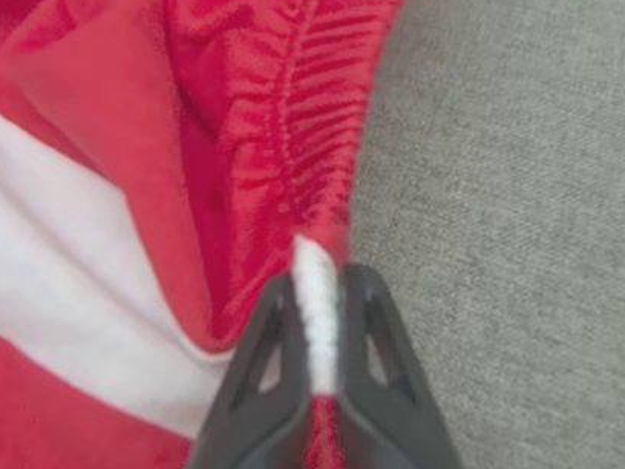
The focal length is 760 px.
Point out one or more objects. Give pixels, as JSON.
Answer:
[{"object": "waistband", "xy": [268, 71]}]

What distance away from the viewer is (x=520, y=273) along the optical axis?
0.117 m

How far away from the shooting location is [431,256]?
11.9cm

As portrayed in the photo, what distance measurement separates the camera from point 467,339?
0.111 meters

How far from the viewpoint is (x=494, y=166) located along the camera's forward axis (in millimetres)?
129

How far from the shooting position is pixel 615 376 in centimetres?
10.8

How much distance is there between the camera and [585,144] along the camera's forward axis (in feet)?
0.432

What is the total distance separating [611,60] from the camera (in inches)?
5.65
